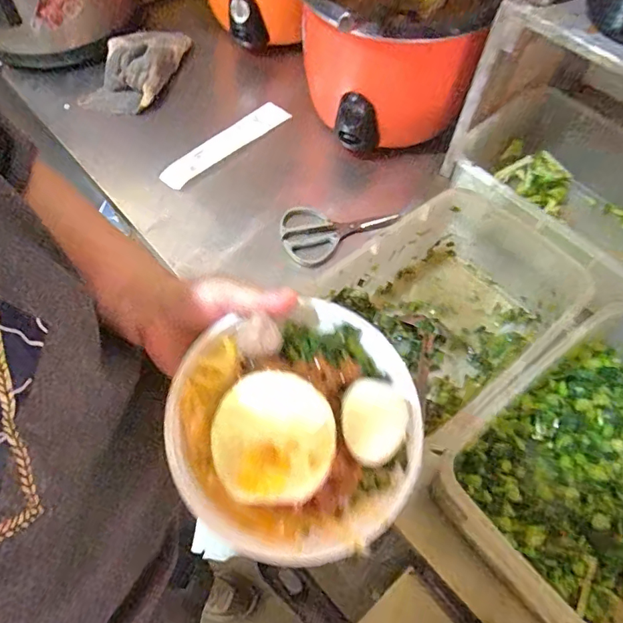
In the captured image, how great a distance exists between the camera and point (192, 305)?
1.129 feet

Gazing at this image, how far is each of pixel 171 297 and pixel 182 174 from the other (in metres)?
0.43

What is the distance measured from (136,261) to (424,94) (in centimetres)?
45.1

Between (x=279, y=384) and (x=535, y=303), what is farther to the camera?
(x=535, y=303)

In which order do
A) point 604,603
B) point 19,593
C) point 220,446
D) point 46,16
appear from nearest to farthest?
point 19,593, point 220,446, point 604,603, point 46,16

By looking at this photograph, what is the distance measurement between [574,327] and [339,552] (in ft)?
1.20

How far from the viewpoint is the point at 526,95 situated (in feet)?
2.13

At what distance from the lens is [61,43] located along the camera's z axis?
77.0 cm

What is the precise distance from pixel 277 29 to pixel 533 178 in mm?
465

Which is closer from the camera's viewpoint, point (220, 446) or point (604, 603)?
point (220, 446)

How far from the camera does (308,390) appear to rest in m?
0.29

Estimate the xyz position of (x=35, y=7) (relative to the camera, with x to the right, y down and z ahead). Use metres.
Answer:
(-0.430, -0.471, 0.720)

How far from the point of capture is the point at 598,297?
55.2 centimetres

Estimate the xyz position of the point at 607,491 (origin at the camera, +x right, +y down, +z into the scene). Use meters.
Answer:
(0.292, 0.179, 0.483)

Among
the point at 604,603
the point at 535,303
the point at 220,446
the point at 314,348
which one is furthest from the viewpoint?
the point at 535,303

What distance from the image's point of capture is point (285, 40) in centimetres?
78.7

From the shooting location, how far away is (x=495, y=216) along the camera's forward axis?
59.5 centimetres

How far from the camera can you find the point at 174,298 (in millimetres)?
350

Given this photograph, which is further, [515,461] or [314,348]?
[515,461]

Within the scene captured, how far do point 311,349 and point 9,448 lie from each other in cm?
18.5

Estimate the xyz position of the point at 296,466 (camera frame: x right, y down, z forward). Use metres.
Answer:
(-0.010, 0.090, 0.272)

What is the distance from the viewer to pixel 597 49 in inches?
18.72

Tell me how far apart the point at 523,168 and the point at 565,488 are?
17.15 inches
